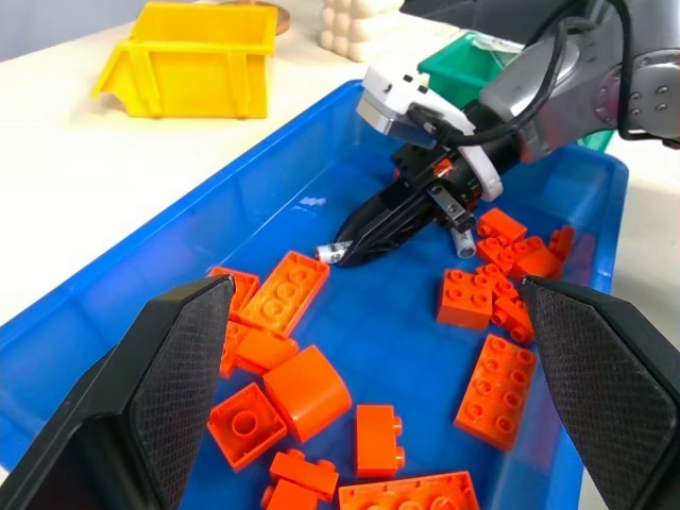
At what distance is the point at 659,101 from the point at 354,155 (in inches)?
9.00

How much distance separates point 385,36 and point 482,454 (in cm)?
53.3

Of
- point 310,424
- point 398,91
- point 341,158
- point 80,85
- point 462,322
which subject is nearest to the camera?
point 310,424

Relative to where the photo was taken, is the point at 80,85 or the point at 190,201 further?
the point at 80,85

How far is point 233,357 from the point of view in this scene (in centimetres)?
22.7

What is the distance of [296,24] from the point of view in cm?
63.4

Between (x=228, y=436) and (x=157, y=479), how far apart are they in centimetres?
14.8

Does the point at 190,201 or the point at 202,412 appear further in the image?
the point at 190,201

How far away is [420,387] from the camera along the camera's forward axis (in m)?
0.230

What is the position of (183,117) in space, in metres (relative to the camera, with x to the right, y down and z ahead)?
(-0.158, -0.143, 0.426)

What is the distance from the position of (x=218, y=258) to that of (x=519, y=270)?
20.2 centimetres

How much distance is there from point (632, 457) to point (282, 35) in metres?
0.655

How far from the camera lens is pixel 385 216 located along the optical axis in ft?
0.903

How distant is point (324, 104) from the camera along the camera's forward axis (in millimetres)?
333

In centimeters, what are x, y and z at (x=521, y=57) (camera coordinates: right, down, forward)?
(11.5, -12.5, 26.0)

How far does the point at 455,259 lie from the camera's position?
0.299 meters

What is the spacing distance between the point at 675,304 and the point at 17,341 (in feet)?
1.281

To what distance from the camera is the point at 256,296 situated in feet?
0.822

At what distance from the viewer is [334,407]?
198 millimetres

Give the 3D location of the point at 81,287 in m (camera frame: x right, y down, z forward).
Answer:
(-0.121, 0.014, 0.196)

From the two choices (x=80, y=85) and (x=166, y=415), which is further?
(x=80, y=85)

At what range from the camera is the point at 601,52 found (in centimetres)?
22.6

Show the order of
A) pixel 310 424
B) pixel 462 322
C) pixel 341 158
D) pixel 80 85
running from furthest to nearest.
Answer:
pixel 80 85 > pixel 341 158 > pixel 462 322 > pixel 310 424
